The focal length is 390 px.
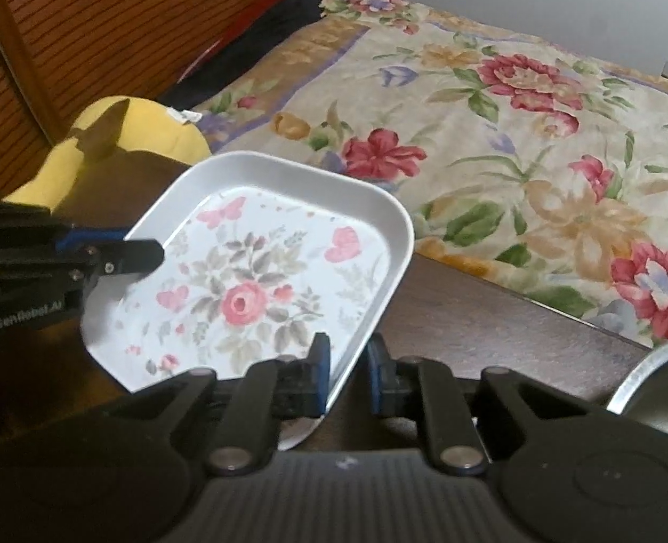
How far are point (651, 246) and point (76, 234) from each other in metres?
0.710

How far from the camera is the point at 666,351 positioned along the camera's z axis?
108 mm

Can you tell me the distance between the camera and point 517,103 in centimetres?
68.1

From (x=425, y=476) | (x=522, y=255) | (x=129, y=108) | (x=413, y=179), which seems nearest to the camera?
(x=425, y=476)

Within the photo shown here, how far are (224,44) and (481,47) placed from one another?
643 millimetres

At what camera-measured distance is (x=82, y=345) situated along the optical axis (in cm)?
19.1

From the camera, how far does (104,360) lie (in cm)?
16.5

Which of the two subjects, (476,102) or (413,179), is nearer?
(413,179)

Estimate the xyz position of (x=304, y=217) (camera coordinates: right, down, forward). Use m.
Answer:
(-0.015, -0.027, 0.196)

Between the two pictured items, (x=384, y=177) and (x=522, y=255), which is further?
(x=384, y=177)

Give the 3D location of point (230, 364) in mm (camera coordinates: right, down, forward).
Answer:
(-44, 40, 160)

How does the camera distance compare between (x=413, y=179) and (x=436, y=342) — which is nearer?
(x=436, y=342)

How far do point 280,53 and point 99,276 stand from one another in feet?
2.650

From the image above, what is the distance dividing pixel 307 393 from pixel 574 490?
6.5 centimetres

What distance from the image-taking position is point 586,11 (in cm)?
114.5

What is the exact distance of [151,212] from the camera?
7.41 inches

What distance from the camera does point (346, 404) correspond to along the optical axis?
5.77 inches

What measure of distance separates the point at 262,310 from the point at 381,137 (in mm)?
559

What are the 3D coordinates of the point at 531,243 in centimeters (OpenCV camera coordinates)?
(28.0, -3.7, 50.9)

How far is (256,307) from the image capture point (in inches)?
6.78

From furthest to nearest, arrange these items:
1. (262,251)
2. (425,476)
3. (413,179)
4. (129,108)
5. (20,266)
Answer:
(413,179), (129,108), (262,251), (20,266), (425,476)

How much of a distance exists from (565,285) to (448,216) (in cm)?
19.6

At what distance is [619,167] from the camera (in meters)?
0.574
